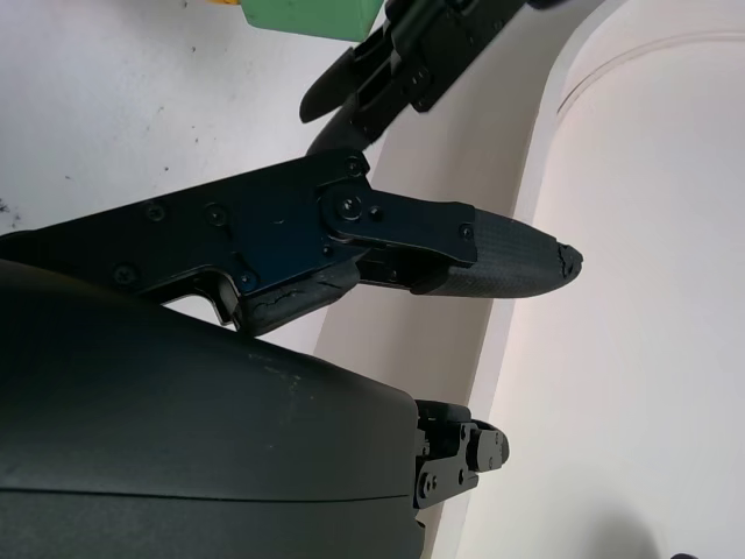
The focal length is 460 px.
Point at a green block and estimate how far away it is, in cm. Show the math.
Position in the image: (345, 20)
Edge pixels: (248, 20), (373, 20)
Size in pixels = 373 − 248 = 125 px
Real size ≈ 4.9 cm
Distance from the camera = focal length × real size ÷ size in pixels = 460 × 4.9 ÷ 125 = 18.0 cm
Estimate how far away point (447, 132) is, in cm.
73.6
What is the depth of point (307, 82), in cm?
42.1
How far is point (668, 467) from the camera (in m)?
0.630
